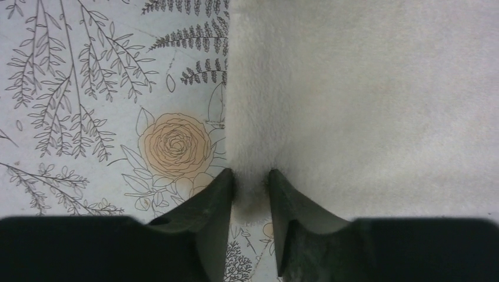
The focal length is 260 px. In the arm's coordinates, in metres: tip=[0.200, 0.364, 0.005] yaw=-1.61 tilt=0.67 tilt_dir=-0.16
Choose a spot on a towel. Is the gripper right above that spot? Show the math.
Towel: at (364, 99)
Going straight down, the gripper lands at: (250, 173)
Offset right in the picture: about 0.063 m
Offset up in the picture: about 0.044 m
Picture right, in the arm's axes = (cos(yaw), sin(yaw)) = (cos(-1.61), sin(-1.61)) = (-0.039, -0.999)
Picture up, in the arm's axes = (-sin(yaw), cos(yaw)) = (0.999, -0.039)
Move = offset right * picture right + offset up * picture up = 0.063 * (-0.039, -0.999) + 0.044 * (0.999, -0.039) = (0.041, -0.065) m
Target = tip + move = (0.200, 0.364) + (0.041, -0.065) = (0.241, 0.299) m
Length of the move = sqrt(0.041^2 + (-0.065)^2) = 0.077 m
Lined up (within 0.02 m)? 0.077 >= 0.02, so no
